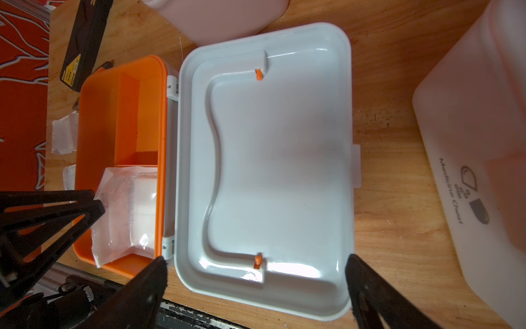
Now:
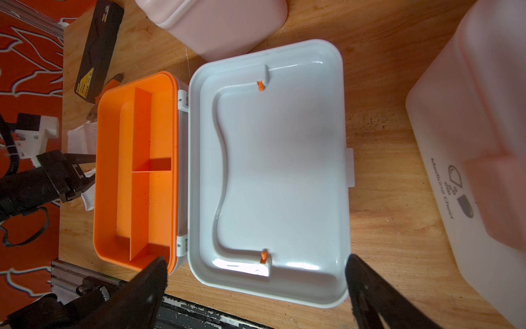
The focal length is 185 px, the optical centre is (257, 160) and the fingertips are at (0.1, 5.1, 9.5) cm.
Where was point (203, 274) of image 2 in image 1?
[191, 279]
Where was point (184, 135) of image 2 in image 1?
[173, 126]
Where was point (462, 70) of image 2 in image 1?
[492, 56]
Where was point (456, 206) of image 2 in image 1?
[467, 211]
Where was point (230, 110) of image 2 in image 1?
[225, 101]
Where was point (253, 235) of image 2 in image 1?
[247, 237]
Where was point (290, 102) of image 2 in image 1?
[291, 94]
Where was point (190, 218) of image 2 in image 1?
[177, 218]
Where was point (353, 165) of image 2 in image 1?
[359, 164]
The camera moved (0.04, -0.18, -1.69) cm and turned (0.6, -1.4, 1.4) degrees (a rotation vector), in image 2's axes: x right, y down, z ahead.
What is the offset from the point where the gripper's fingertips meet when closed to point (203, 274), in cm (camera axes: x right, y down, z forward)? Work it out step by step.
Same point in image 1: (191, 279)
Lens distortion: small
Corrected for the turn = (191, 279) rotated by (-0.6, 1.4, -1.4) degrees = (199, 282)
Disparity in y = 282 - 274 = 8 px, too small to triangulate
Depth by eye ≈ 19.6 cm
Right of the camera ≈ -5.7 cm
Down from the camera ≈ 11.2 cm
Offset = (right, down, depth) - fingertips = (-5.7, 11.2, 19.6) - (0.1, 5.1, 9.5) = (-5.8, 6.1, 10.1) cm
Between the fingers? no
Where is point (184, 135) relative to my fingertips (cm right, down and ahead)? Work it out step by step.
Same point in image 1: (173, 126)
Lens distortion: small
Corrected for the turn = (173, 126) rotated by (-0.6, 1.4, -1.4) degrees = (178, 130)
Disparity in x = 178 - 184 = -6 px, too small to triangulate
Depth by eye ≈ 21.3 cm
Right of the camera ≈ -8.4 cm
Down from the camera ≈ -2.7 cm
Offset = (right, down, depth) - fingertips = (-8.4, -2.7, 21.3) - (0.1, 5.1, 9.5) = (-8.5, -7.8, 11.8) cm
Between the fingers? no
